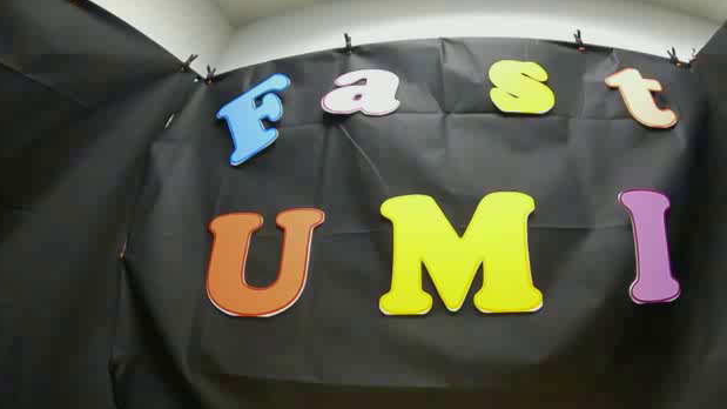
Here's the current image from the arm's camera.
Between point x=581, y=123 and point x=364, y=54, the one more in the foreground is point x=581, y=123.
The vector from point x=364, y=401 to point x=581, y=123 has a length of 0.975 m.
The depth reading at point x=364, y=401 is 0.657 m.
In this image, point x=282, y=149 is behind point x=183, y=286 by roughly 0.209 m.
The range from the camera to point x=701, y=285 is 0.638 m.
